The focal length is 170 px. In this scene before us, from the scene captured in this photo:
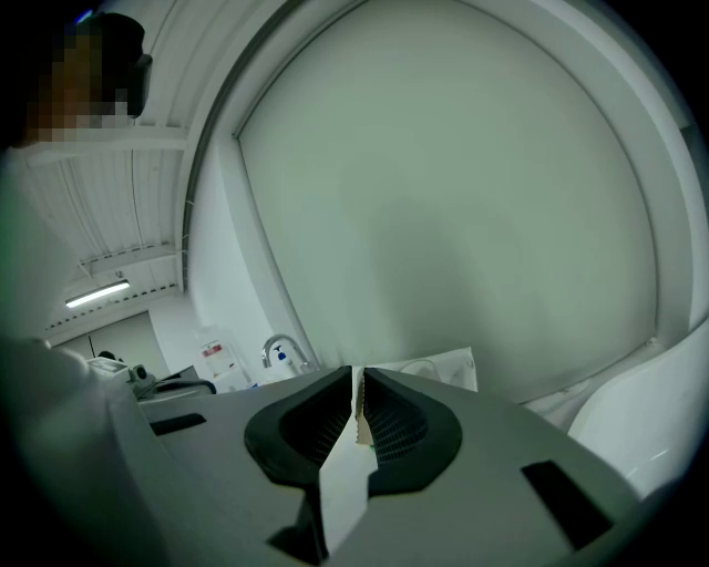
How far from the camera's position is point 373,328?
606 mm

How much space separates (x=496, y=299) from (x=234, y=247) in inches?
43.99

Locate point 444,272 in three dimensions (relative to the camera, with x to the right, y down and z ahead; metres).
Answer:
(0.256, -0.024, 0.443)

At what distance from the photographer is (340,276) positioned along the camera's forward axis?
636 mm

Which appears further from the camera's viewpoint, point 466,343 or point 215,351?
point 215,351

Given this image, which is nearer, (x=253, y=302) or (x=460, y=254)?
(x=460, y=254)

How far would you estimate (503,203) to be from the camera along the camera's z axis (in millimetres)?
320

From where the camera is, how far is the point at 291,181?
66.7cm

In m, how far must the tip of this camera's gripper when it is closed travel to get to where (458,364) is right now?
0.361

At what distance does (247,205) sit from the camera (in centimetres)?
82.2

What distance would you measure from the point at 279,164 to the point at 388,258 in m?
0.715

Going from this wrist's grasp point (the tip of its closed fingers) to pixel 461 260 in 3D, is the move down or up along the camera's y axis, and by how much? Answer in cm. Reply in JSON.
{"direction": "up", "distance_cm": 11.0}

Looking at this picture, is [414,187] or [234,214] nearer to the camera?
[414,187]

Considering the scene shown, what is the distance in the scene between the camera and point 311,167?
0.597 meters

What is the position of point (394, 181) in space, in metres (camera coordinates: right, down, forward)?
(0.121, -0.304, 0.455)

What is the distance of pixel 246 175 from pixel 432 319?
1.293 metres

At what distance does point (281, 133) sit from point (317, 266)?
722 millimetres

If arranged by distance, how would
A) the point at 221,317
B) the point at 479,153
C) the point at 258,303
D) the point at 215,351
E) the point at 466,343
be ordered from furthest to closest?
the point at 221,317 > the point at 215,351 > the point at 258,303 > the point at 466,343 > the point at 479,153

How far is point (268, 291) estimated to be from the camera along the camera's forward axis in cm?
77.4

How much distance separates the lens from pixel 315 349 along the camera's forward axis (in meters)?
0.813

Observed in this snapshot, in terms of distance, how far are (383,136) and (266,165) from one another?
0.675 metres

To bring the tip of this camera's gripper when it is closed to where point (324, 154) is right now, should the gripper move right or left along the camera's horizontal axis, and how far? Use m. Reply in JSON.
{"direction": "left", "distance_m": 0.113}

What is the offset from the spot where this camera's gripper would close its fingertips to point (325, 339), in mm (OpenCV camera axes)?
(-133, 221, 652)

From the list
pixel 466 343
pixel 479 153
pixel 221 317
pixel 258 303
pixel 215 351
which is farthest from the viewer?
pixel 221 317

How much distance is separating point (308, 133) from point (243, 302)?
91.4 centimetres

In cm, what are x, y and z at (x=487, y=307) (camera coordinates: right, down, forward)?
(37.3, 7.2, 39.4)

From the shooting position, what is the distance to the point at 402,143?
41.1 centimetres
